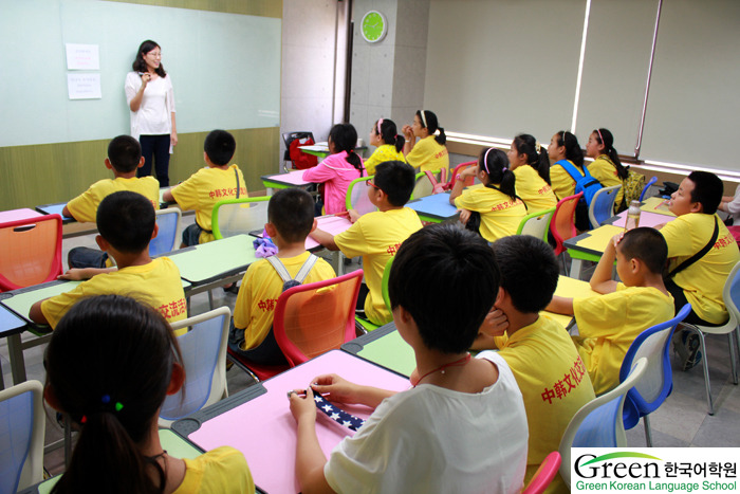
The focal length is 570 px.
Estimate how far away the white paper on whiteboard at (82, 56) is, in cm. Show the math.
Edge pixels: (65, 56), (99, 56)
True size ~ 30.9 cm
Size in the image = 99 - 65 = 34 px
Depth = focal length * true size / size in the image = 570 * 30.9 / 34 = 518.0 cm
